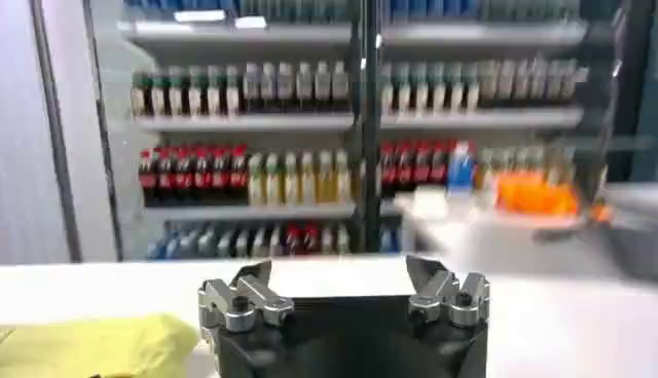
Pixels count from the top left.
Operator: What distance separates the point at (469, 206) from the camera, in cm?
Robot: 94.4 cm
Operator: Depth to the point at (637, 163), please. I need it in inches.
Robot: 88.3 in
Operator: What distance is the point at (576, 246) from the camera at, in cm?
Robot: 73.8 cm
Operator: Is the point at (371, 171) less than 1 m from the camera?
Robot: no
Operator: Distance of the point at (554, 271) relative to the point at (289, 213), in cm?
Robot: 96.1 cm
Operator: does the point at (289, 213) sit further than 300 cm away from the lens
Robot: no
